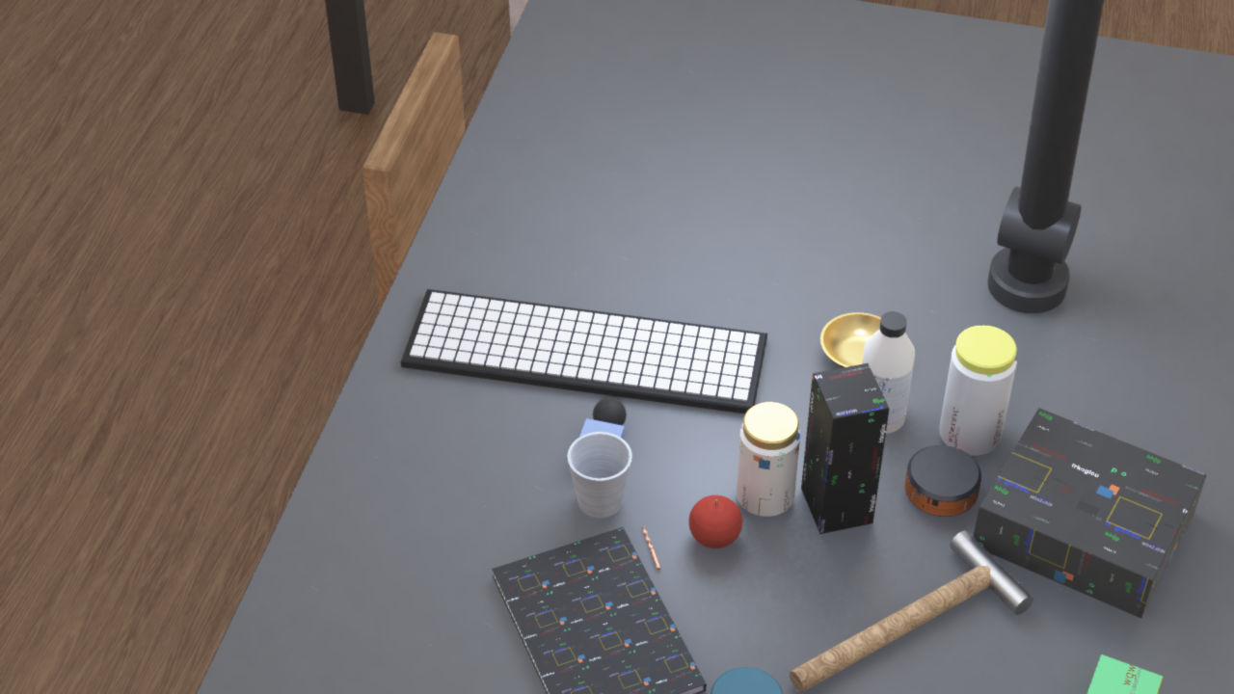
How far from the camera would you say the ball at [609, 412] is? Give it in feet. approx. 7.7 ft
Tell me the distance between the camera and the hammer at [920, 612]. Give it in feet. approx. 7.1 ft
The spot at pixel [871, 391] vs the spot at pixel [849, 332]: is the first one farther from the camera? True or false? false
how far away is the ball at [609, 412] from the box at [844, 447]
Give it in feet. approx. 1.0 ft
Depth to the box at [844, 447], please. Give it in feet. approx. 7.1 ft
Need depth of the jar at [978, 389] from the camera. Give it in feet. approx. 7.4 ft
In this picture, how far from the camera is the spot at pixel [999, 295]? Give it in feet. approx. 8.3 ft
